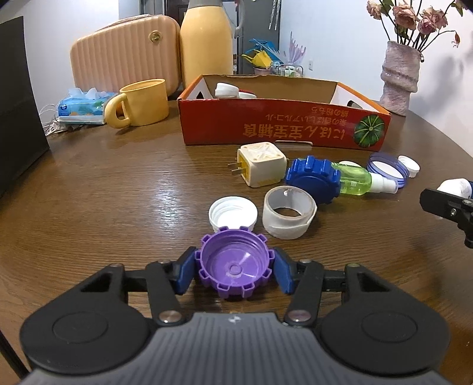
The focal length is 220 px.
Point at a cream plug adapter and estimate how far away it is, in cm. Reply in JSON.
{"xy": [260, 167], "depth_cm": 22.2}
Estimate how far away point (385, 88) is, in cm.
53.6
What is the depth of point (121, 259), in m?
0.164
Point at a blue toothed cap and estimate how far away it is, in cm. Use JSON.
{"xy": [313, 179], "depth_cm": 18.2}
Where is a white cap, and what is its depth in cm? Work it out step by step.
Pixel: (233, 211)
Endpoints: (208, 214), (257, 212)
Size in pixels = √((257 - 208)² + (214 - 212)²) = 49 px
Real size ≈ 4.1 cm
Depth = focal length × real size / size in pixels = 220 × 4.1 / 49 = 18.4 cm
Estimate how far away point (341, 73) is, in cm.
118.3
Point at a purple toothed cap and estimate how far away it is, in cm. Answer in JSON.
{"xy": [235, 265], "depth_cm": 14.7}
